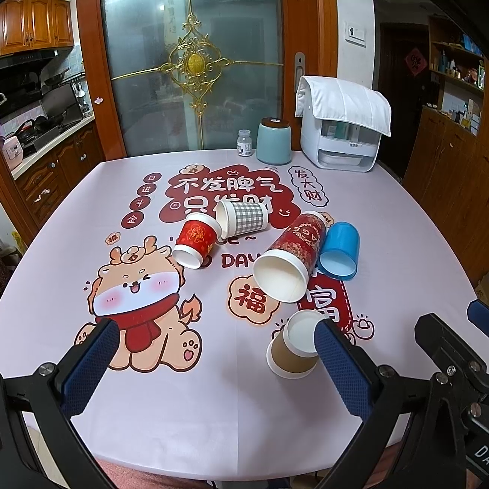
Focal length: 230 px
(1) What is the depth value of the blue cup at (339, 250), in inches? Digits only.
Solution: 13.1
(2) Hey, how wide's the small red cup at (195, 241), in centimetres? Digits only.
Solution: 5.9
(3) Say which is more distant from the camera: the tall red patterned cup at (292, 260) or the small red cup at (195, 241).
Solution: small red cup
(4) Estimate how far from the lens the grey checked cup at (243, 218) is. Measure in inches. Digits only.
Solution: 16.2
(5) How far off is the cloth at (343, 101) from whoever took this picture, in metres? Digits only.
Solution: 0.472
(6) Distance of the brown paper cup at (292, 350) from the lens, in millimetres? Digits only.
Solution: 223
